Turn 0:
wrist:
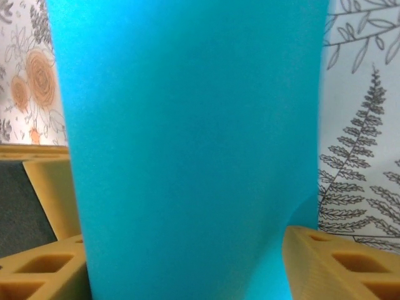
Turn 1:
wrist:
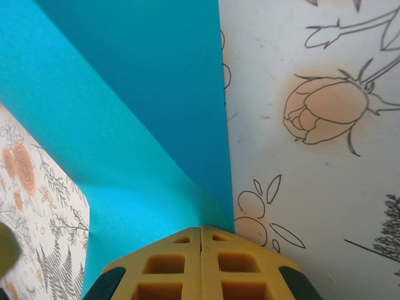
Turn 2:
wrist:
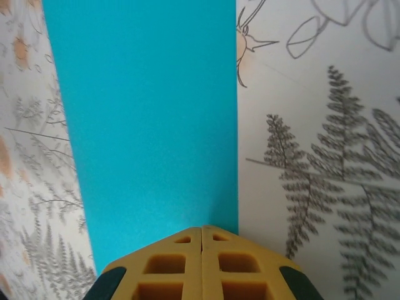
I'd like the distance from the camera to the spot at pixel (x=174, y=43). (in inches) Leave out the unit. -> 3.3
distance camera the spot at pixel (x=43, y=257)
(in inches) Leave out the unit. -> 8.9
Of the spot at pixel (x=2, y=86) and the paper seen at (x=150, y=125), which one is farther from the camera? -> spot at pixel (x=2, y=86)
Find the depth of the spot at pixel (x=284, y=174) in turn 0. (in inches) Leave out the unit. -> 3.2
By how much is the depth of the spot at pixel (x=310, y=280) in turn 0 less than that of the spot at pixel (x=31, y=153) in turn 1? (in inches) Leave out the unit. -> 4.7
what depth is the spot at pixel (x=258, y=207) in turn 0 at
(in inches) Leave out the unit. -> 3.0
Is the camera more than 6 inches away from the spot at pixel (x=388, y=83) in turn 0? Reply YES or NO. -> NO
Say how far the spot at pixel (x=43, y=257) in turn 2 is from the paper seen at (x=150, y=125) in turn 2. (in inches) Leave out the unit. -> 8.3
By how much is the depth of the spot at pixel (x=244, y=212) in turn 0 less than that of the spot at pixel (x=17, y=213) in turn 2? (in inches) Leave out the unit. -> 6.5
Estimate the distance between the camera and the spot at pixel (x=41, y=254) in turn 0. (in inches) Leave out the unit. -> 2.8
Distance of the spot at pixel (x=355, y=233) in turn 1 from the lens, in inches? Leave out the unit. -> 2.4
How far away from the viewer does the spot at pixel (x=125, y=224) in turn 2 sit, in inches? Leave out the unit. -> 5.0
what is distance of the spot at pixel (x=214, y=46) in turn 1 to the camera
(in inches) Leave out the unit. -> 2.9
